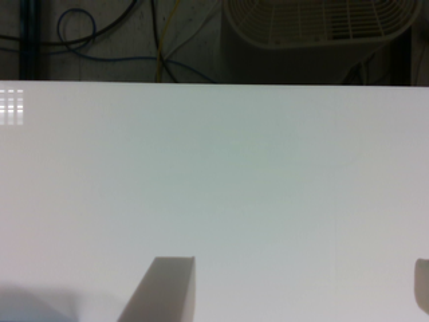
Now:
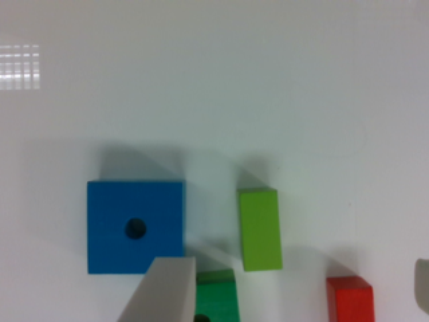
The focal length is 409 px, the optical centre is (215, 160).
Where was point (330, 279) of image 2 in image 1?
out of view
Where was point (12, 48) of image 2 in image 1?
out of view
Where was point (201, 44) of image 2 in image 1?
[100, 188]
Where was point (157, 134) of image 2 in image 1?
[52, 277]
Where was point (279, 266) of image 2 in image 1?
out of view
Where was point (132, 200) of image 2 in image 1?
out of view
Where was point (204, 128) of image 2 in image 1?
[101, 271]
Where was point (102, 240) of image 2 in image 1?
out of view
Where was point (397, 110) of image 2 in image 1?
[295, 257]
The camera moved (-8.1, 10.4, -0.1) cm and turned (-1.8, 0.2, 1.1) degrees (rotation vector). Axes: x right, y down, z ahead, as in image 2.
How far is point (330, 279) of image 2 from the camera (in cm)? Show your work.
Match in image 1: out of view, so can't triangulate
Depth by eye ~ 33.0 cm
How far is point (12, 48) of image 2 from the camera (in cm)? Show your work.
Match in image 1: out of view, so can't triangulate
Depth by eye ~ 32.5 cm
